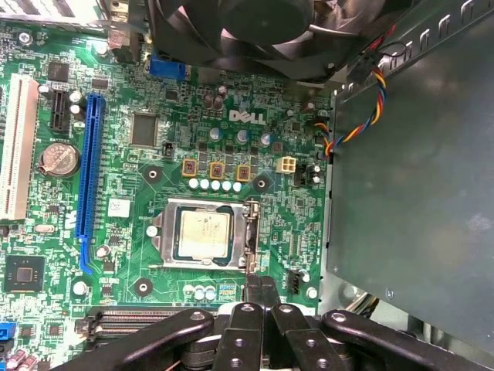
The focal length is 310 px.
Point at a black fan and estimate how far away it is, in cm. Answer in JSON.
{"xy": [255, 31], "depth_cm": 12.8}
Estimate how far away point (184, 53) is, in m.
0.153
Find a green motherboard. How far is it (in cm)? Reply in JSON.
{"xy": [292, 209], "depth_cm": 22.5}
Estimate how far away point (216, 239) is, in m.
0.207
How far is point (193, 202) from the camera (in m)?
0.209
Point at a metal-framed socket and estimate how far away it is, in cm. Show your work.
Location: (164, 231)
Edges: (161, 232), (246, 237)
Span in the image = sqrt((246 - 161)**2 + (237 - 232)**2) = 85 px
Physical span ~ 5.8 cm
Depth = focal length * physical span / span in the image = 310 * 5.8 / 85 = 21.2 cm
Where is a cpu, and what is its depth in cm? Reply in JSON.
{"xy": [202, 234], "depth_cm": 20.5}
